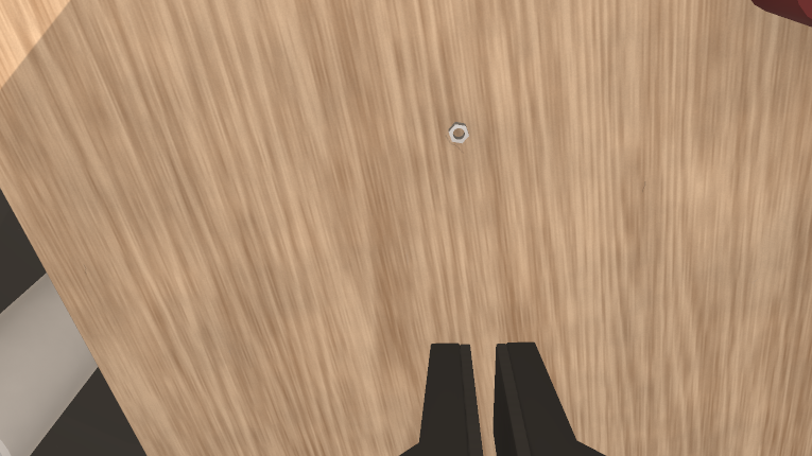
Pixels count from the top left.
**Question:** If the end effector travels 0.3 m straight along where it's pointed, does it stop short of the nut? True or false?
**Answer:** False.

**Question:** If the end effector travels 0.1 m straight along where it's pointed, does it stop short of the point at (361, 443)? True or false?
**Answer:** True.

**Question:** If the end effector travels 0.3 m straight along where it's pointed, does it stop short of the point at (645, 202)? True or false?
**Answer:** False.

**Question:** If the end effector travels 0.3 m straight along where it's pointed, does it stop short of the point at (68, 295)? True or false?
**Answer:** False.

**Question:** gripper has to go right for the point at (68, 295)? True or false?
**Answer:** False.

